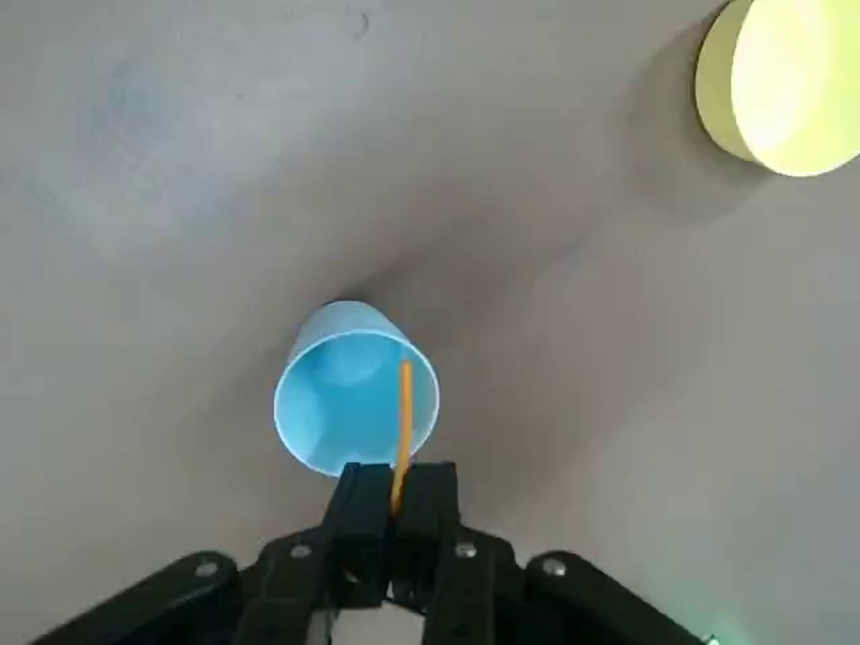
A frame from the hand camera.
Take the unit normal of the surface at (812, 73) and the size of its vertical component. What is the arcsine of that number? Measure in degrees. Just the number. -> 79
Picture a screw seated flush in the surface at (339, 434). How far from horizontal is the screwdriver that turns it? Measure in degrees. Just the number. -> 6
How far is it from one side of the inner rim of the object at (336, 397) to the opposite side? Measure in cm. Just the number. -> 7.1
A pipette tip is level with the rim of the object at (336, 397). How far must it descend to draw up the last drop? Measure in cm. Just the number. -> 7.3
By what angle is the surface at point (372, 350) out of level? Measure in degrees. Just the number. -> 13
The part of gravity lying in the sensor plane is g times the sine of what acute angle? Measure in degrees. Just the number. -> 22
